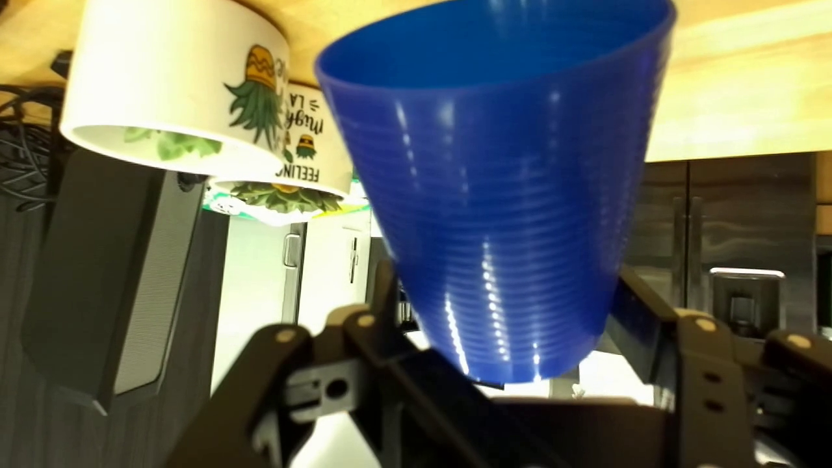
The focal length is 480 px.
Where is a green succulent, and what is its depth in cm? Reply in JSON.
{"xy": [287, 199], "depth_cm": 26.2}
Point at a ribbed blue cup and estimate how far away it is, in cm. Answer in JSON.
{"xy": [492, 93], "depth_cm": 7.9}
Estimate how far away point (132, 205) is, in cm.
23.9
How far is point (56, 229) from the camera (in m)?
0.244
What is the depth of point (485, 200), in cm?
9.6
